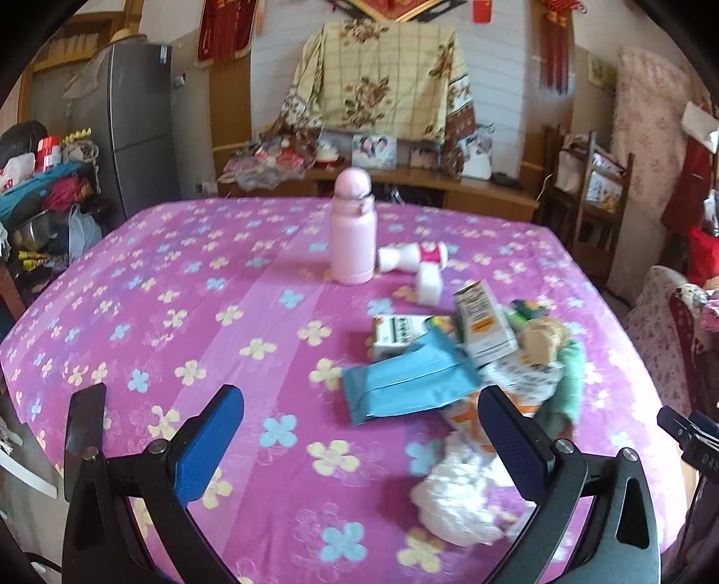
- measured depth of the point at (x=175, y=290) (centimeters): 40.2
- the point at (x=562, y=385) distance from lens (centimeters): 21.4
- which nearer the point at (x=554, y=362) vs the point at (x=566, y=412): point at (x=566, y=412)
- shallower of the point at (x=449, y=110) and the point at (x=244, y=448): point at (x=244, y=448)
- the point at (x=211, y=270) depth estimate (centimeters): 45.2
- the point at (x=562, y=385)–the point at (x=449, y=110) distance (centimeters): 143.7
